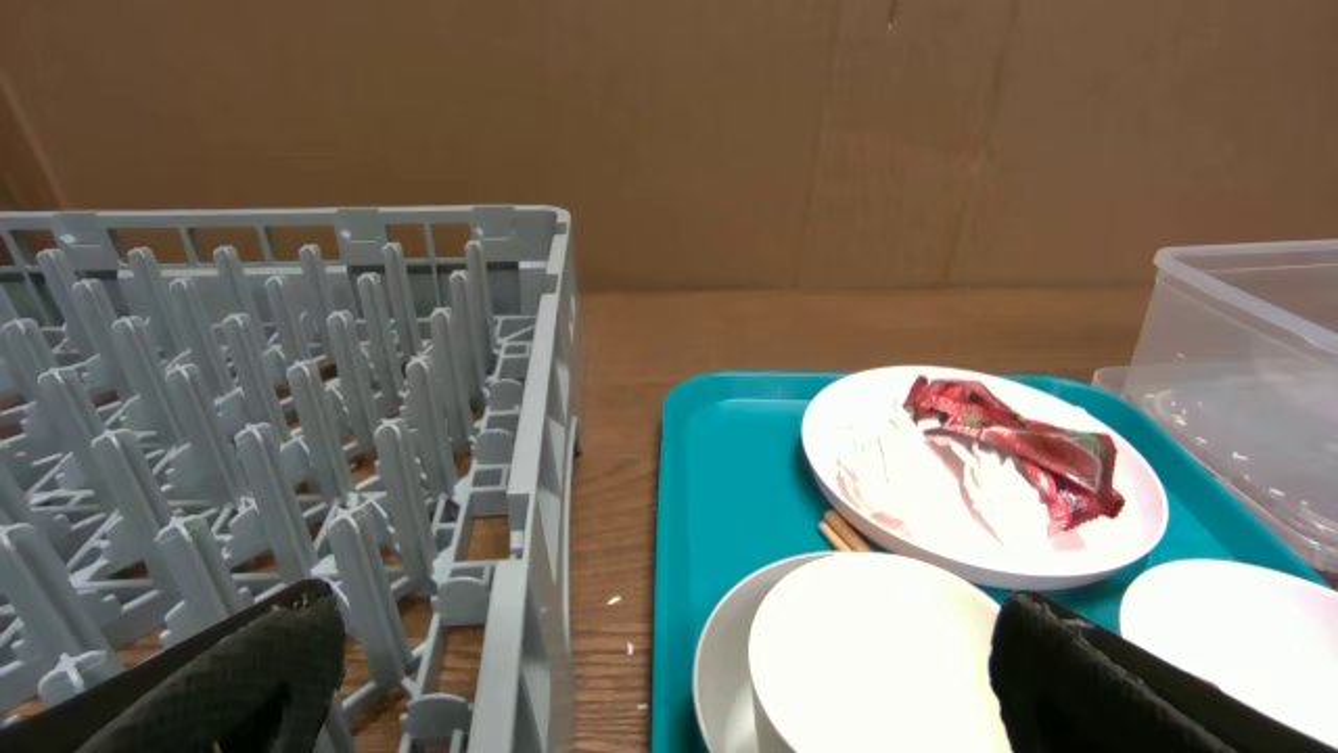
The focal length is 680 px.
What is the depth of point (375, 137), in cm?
53.2
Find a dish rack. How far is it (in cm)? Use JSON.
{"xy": [178, 390], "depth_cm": 29.7}
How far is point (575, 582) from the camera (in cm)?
31.8
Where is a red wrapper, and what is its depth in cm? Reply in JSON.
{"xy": [1067, 459], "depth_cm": 33.7}
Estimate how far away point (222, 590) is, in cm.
22.6
